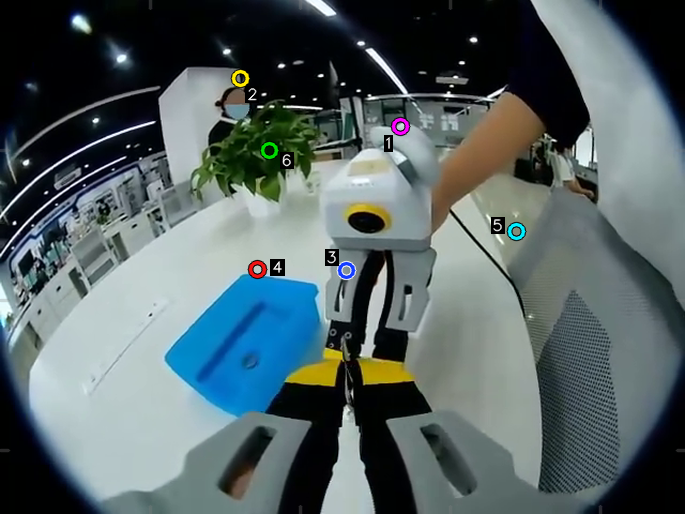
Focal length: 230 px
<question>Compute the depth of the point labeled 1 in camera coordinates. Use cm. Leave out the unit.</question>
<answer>12.9</answer>
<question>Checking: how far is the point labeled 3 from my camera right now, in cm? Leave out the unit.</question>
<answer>17.8</answer>
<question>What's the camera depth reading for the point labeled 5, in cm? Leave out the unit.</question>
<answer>206.7</answer>
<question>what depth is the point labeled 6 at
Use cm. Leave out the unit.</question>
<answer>49.6</answer>
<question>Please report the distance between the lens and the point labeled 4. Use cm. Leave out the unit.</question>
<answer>40.1</answer>
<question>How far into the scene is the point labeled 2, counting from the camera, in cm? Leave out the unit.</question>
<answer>252.7</answer>
